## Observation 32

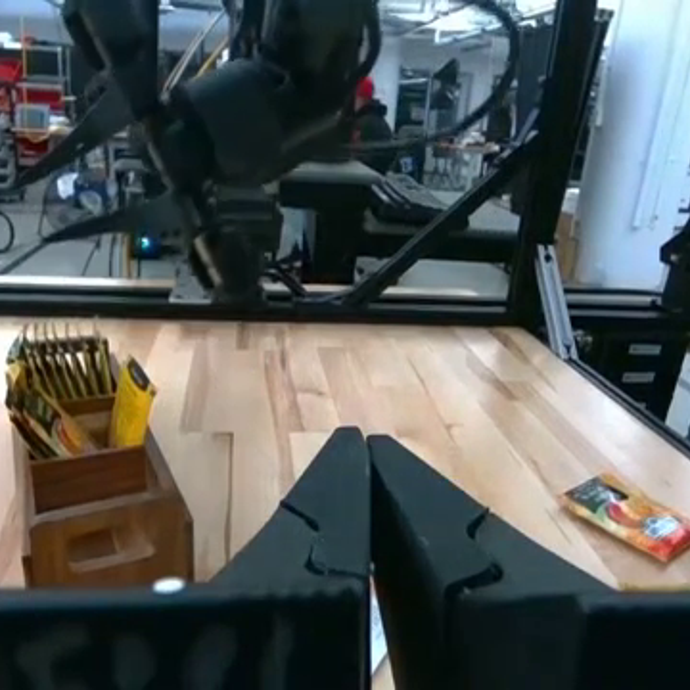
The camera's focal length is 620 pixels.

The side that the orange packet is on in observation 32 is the right.
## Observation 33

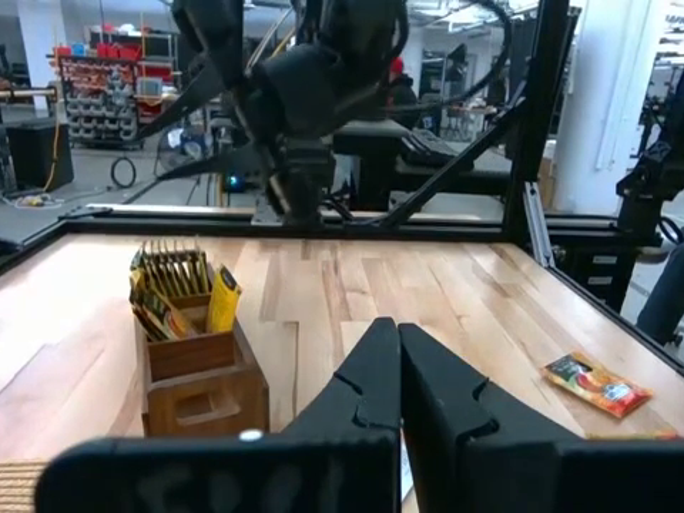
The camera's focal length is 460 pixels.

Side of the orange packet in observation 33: right.
